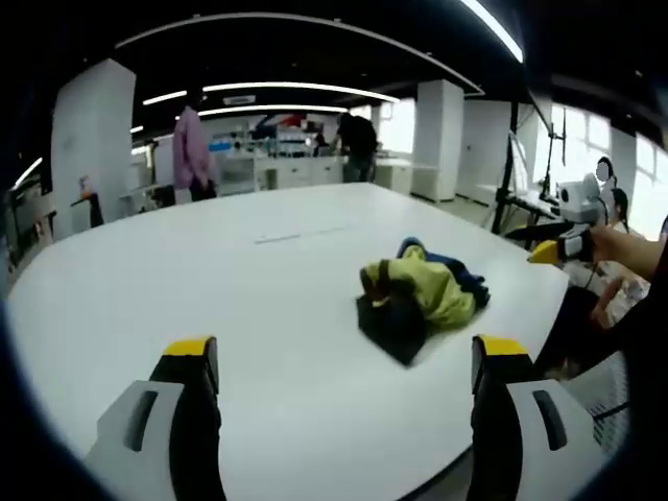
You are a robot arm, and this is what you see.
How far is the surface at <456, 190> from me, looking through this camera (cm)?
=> Roughly 468.3 centimetres.
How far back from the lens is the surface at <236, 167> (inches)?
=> Roughly 81.8 inches.
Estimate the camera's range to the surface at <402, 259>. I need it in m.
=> Roughly 0.311 metres.
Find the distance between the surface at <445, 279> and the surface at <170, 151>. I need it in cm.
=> Roughly 254.3 centimetres.
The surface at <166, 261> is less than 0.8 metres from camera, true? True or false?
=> True.
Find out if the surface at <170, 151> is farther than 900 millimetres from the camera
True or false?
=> True.
